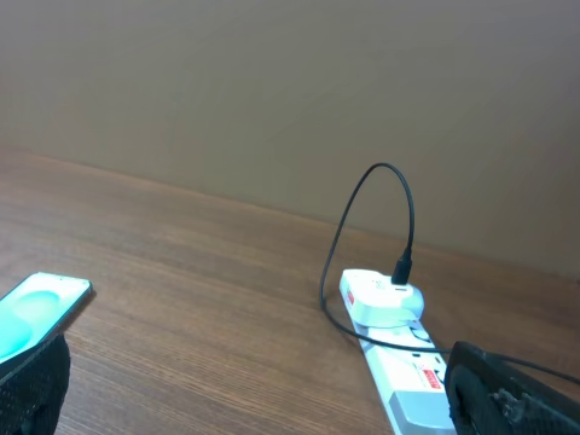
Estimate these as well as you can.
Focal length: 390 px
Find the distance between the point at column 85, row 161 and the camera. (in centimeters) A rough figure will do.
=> About 70 centimeters
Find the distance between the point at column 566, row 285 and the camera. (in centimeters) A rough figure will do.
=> About 56 centimeters
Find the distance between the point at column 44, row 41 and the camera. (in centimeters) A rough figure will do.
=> About 63 centimeters
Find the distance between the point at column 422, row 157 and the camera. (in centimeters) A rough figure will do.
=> About 58 centimeters
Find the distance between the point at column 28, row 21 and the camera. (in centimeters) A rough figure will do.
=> About 63 centimeters
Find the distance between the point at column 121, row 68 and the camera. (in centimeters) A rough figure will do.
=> About 62 centimeters
